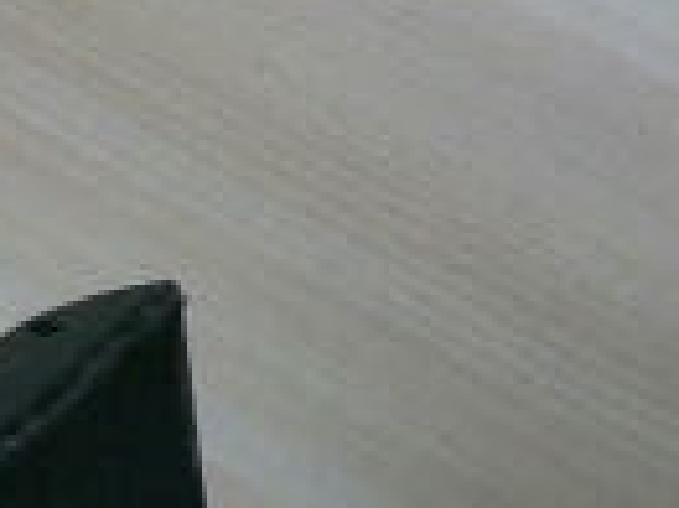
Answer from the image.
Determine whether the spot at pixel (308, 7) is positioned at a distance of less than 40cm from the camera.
Yes.
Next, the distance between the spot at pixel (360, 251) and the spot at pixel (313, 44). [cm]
They're about 3.4cm apart.
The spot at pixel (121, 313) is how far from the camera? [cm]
The spot at pixel (121, 313) sits about 8.8cm away.
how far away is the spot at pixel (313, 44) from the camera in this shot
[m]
0.178m from the camera.
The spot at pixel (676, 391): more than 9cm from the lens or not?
Yes.
